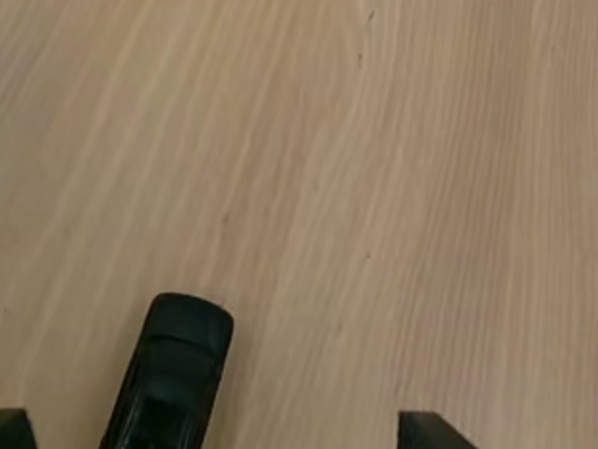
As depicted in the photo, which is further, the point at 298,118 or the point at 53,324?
the point at 298,118

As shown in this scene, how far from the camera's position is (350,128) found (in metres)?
0.291

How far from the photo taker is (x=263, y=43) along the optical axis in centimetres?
29.8

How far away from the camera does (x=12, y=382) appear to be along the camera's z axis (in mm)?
223

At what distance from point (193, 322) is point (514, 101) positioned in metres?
0.172

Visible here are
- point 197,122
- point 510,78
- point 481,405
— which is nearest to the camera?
point 481,405

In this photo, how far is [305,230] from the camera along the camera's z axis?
0.268m

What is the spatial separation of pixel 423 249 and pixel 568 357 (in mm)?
66

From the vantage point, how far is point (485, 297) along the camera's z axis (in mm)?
274

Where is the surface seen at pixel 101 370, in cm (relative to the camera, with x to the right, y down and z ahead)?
(-6.1, 4.5, 23.1)

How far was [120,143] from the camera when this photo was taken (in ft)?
0.870

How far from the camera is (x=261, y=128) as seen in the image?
28.1 centimetres

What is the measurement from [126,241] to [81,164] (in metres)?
0.033

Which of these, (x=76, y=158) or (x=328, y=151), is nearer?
(x=76, y=158)

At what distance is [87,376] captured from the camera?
0.229 meters

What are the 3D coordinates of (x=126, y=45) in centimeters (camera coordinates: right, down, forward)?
(-6.5, -6.8, 28.3)

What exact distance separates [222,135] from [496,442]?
0.145m

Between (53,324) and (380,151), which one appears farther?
(380,151)

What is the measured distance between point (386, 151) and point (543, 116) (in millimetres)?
76

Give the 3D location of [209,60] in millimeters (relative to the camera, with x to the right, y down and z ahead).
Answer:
(-34, -63, 289)

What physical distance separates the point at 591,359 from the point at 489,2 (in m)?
0.164

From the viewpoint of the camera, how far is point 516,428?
0.255m

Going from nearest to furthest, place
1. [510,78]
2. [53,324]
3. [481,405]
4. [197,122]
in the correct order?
[53,324]
[481,405]
[197,122]
[510,78]
